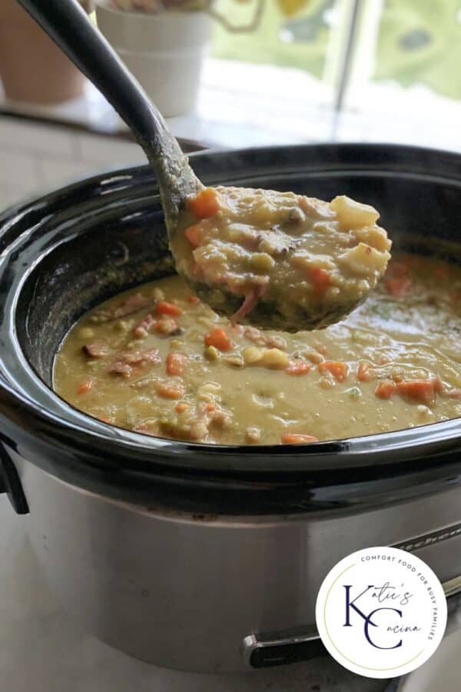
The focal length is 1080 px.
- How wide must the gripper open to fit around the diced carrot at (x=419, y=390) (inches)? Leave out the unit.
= 0.4
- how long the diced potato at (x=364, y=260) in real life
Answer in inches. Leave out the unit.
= 0.7
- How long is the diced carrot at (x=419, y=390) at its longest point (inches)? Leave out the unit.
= 0.7
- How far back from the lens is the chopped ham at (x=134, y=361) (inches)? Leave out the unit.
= 18.4
